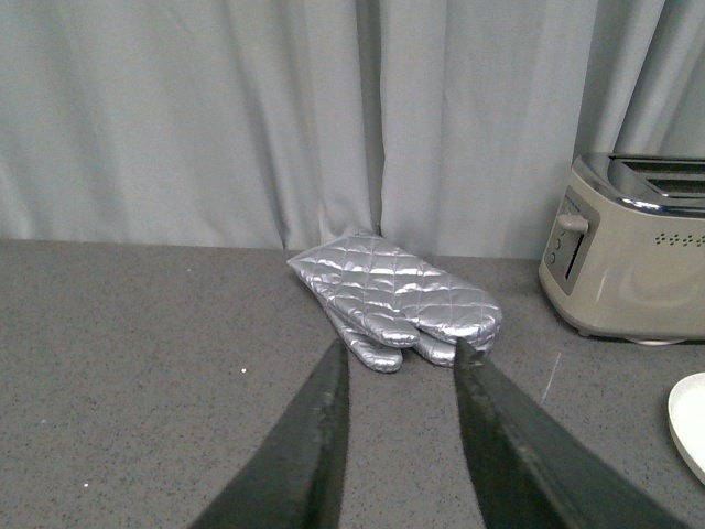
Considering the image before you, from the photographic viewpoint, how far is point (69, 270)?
63.3 centimetres

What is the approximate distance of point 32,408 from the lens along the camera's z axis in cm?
42.6

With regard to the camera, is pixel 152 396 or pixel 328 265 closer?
pixel 152 396

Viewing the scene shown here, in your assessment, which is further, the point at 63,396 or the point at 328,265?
the point at 328,265

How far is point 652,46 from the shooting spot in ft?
1.740

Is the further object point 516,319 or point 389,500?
point 516,319

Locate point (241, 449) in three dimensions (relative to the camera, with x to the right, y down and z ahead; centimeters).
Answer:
(-9.9, 16.1, 39.5)

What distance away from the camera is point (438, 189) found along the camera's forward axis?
0.638 metres

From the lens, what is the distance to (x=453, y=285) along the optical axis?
54.9 centimetres

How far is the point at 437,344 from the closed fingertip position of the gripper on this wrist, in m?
0.404

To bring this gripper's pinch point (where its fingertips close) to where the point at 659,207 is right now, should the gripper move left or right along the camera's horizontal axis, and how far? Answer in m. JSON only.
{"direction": "right", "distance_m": 0.291}

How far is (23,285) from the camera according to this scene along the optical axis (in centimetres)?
59.9

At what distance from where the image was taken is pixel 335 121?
576 millimetres

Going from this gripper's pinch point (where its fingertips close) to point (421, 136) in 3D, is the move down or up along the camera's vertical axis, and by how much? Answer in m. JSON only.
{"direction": "up", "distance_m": 0.196}

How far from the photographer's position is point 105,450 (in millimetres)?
389

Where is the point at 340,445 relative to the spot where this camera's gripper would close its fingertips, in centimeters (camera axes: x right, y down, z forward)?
(-1.2, 1.5, -1.8)

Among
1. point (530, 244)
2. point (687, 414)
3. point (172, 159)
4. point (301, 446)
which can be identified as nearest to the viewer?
point (301, 446)

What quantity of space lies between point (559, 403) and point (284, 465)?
0.460m

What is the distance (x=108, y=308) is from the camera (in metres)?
0.562

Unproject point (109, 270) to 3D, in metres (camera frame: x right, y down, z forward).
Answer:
(-0.353, -0.001, 0.636)

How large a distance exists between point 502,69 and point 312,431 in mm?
578

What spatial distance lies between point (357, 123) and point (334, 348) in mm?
530

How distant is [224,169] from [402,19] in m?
0.310

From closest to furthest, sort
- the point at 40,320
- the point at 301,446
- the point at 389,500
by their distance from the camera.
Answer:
the point at 301,446 < the point at 389,500 < the point at 40,320

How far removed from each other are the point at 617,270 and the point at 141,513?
1.671 ft

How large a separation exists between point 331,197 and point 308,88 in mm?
152

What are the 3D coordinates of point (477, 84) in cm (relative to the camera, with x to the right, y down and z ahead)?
(15.9, -23.6, 55.4)
